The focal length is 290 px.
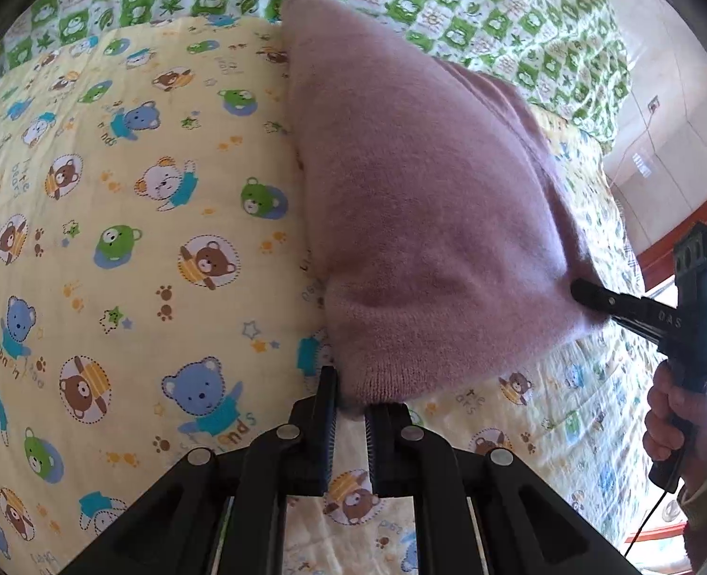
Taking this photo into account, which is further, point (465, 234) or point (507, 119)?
point (507, 119)

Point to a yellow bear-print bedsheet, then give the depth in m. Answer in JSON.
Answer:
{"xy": [119, 249], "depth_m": 0.102}

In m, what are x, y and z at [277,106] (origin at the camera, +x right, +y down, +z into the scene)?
(-0.048, -0.116, 0.157)

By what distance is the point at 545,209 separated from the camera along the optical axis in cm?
15.3

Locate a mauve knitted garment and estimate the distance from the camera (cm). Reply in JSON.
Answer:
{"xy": [427, 211], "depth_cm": 11.0}

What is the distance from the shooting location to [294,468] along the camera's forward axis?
0.06 metres

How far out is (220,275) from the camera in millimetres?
119

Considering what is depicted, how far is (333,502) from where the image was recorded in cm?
9.8

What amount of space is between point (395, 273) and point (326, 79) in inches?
4.52

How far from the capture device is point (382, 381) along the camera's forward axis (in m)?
0.09

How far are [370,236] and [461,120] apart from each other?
9.0 cm

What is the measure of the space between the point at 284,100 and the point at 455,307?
6.50 inches

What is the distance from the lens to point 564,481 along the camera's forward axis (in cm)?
12.4

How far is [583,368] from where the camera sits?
0.596 ft

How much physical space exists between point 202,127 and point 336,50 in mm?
92

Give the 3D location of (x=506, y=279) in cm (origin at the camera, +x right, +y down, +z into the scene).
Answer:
(7.1, -0.4, 12.2)

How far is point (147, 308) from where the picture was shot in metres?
0.10

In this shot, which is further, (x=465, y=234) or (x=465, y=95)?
(x=465, y=95)

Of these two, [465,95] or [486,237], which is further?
[465,95]
